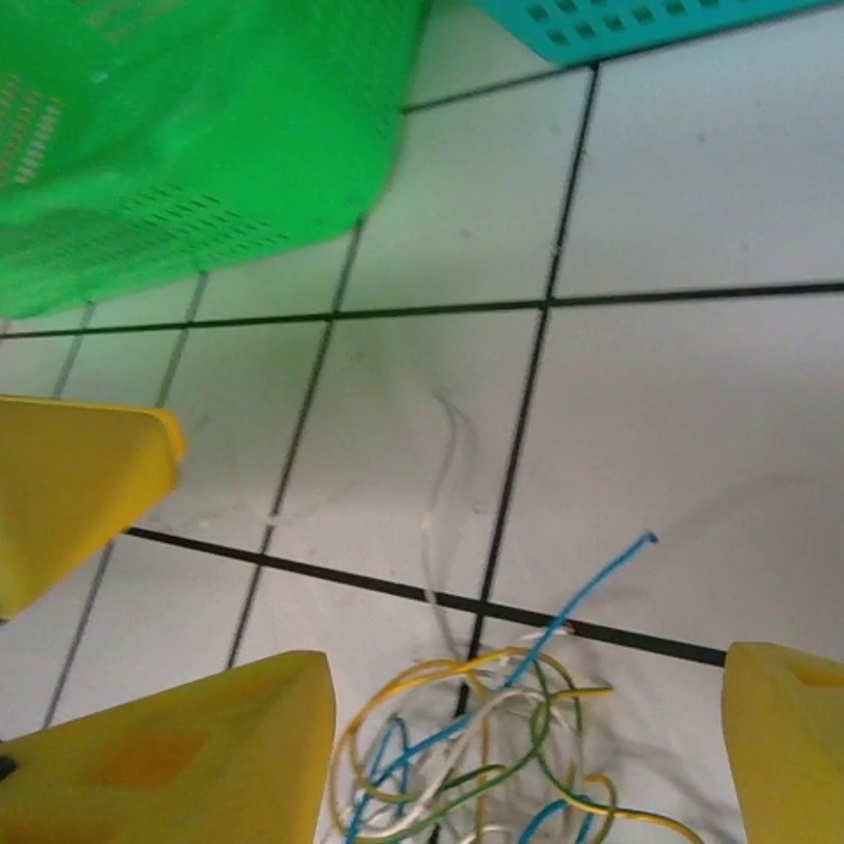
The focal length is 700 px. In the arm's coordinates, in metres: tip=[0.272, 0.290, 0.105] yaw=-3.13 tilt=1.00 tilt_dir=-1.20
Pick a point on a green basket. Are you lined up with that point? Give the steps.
Green basket: pixel (141, 141)
Going straight down, the gripper lands at: (714, 714)
Error right in the image ≈ -0.115 m
Error up in the image ≈ 0.155 m
Image right, in the arm's axes = (cos(yaw), sin(yaw)) = (cos(-3.13), sin(-3.13)) = (-1.000, -0.012)
Image up, in the arm's axes = (-sin(yaw), cos(yaw)) = (0.012, -1.000)
Move = error right × image right + error up × image up = -0.115 × (-1.000, -0.012) + 0.155 × (0.012, -1.000) = (0.117, -0.154) m
Target = tip + move = (0.272, 0.290) + (0.117, -0.154) = (0.389, 0.136) m
Length of the move = √(0.117² + (-0.154)²) = 0.193 m
Lined up (within 0.02 m)? 0.193 ≥ 0.02, so no
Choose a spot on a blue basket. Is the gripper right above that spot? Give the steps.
Blue basket: pixel (567, 30)
Going straight down, the gripper lands at: (714, 714)
Error right in the image ≈ -0.010 m
Error up in the image ≈ 0.216 m
Image right, in the arm's axes = (cos(yaw), sin(yaw)) = (cos(-3.13), sin(-3.13)) = (-1.000, -0.012)
Image up, in the arm's axes = (-sin(yaw), cos(yaw)) = (0.012, -1.000)
Move = error right × image right + error up × image up = -0.010 × (-1.000, -0.012) + 0.216 × (0.012, -1.000) = (0.013, -0.216) m
Target = tip + move = (0.272, 0.290) + (0.013, -0.216) = (0.285, 0.074) m
Length of the move = √(0.013² + (-0.216)²) = 0.216 m
Lined up (within 0.02 m)? 0.216 ≥ 0.02, so no
